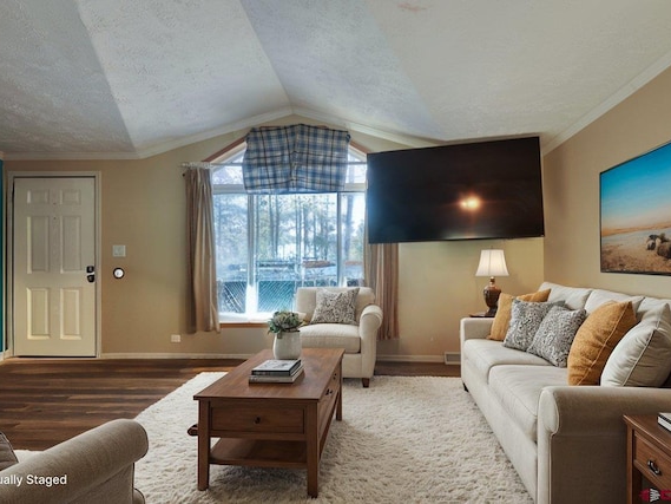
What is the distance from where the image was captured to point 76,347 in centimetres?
459

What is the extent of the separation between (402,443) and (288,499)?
817mm

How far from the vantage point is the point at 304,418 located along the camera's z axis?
6.12 ft

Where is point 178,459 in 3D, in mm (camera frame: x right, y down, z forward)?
(-861, 1139, 2214)

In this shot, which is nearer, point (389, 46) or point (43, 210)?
point (389, 46)

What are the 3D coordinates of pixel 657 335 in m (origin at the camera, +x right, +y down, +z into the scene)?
(1.31, 0.34, 1.63)

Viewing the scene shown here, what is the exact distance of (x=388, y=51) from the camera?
2.80 metres

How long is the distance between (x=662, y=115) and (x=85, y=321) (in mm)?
5475

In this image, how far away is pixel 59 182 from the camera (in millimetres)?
4626

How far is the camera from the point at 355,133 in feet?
15.1

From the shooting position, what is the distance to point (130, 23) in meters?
2.79

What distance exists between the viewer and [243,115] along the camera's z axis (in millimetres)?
4583

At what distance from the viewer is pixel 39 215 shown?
15.1 ft

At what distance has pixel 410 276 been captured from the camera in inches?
175

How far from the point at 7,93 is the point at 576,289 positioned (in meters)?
4.72

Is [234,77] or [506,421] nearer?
[506,421]

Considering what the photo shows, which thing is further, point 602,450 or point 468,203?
point 468,203

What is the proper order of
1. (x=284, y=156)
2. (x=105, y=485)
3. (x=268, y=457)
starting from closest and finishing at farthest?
1. (x=105, y=485)
2. (x=268, y=457)
3. (x=284, y=156)

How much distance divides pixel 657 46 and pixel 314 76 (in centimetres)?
248

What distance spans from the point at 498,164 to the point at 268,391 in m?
2.96

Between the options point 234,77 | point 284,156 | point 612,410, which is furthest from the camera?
point 284,156

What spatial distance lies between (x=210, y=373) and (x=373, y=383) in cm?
160

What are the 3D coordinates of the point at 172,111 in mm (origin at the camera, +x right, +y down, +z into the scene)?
(-1625, -1402, 4030)
